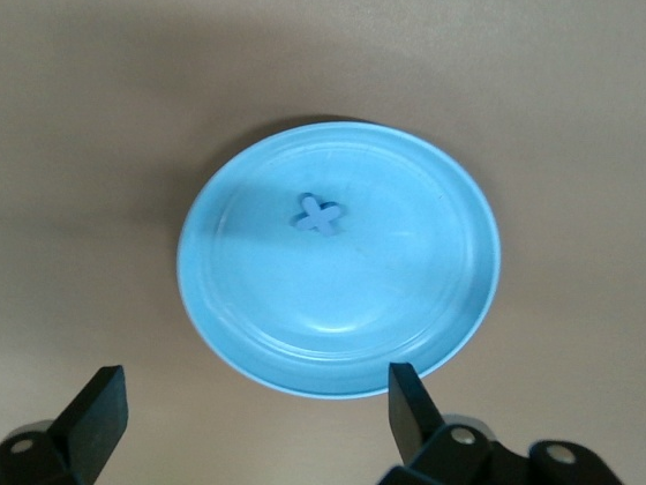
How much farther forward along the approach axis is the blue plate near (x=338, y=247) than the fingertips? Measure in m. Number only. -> 0.130
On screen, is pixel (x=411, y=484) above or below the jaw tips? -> below
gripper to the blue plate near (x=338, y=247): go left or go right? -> right
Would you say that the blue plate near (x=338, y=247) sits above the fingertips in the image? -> yes
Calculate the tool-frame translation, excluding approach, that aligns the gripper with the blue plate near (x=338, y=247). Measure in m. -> right: 0.046, up: 0.020
